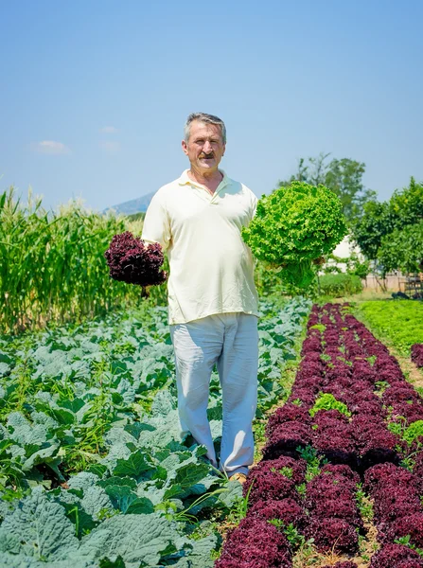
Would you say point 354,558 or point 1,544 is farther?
point 354,558

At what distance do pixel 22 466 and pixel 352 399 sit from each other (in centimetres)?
357

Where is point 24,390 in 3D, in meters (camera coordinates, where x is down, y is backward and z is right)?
(1.05, -5.68, -1.86)

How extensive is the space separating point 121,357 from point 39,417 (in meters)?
3.02

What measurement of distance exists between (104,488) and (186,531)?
1.83ft

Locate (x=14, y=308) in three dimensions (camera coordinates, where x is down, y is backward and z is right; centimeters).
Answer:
(45, -1062, -364)

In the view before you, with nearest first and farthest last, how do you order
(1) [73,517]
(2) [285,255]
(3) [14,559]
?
1. (3) [14,559]
2. (1) [73,517]
3. (2) [285,255]

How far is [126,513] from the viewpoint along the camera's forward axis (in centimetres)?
308

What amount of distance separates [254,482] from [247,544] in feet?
2.61

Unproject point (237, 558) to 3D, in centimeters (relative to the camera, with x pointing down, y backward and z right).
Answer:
(139, -290, 13)

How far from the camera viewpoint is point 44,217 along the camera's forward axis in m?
11.4

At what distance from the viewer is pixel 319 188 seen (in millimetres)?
3898

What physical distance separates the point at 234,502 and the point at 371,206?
74.3 feet

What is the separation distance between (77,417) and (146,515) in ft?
6.79

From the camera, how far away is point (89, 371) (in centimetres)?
633

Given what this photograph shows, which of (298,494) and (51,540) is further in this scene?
(298,494)

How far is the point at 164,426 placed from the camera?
4.25 m

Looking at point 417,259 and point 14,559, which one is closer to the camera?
point 14,559

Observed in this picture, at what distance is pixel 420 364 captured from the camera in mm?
8398

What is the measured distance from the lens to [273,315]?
12875 millimetres

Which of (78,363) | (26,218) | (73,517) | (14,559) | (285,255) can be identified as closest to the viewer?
(14,559)

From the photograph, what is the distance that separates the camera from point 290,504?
352 cm

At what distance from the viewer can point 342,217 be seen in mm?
3820
